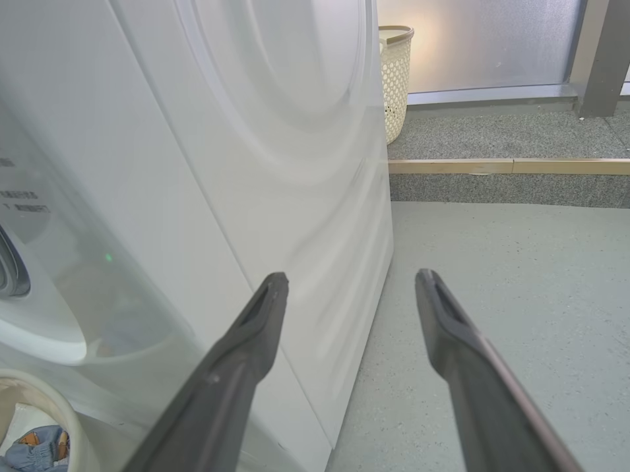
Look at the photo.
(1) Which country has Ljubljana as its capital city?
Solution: Slovenia
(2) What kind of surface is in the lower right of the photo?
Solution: A smooth, pale grey floor
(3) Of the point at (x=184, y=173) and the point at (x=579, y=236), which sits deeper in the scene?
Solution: The point at (x=579, y=236).
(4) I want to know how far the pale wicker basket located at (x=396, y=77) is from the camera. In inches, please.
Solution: ~29.3 inches.
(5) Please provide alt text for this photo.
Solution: Two dark gripper fingers extend towards the side of a large white appliance in an indoor space.
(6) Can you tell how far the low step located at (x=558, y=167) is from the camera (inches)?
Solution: ~27.0 inches.
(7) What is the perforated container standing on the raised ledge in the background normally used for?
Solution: It is normally used for holding or carrying items such as laundry.
